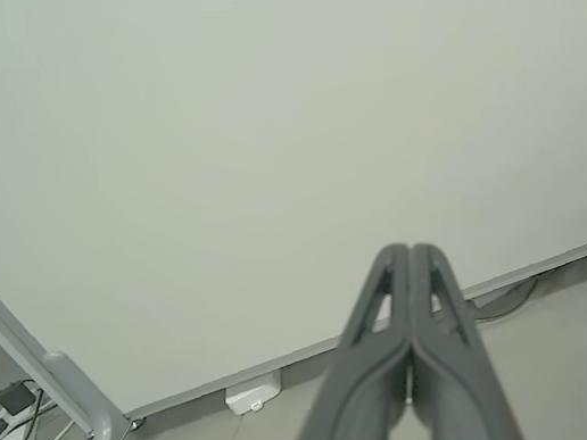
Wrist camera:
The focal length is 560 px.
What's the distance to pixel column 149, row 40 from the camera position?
73.2 cm
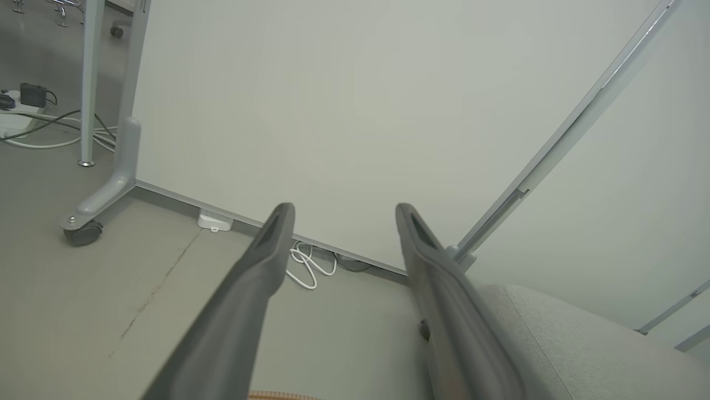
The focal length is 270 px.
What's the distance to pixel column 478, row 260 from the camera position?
92.7 cm
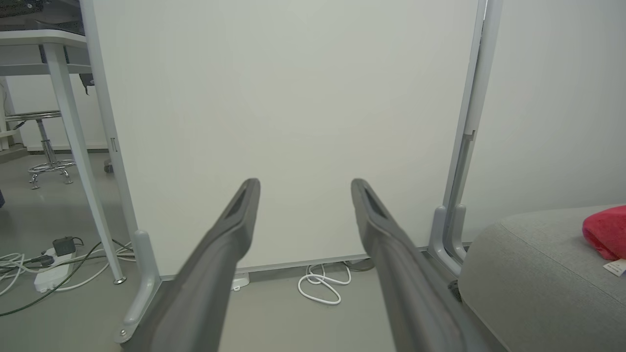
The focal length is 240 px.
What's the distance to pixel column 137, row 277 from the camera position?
82.7 cm
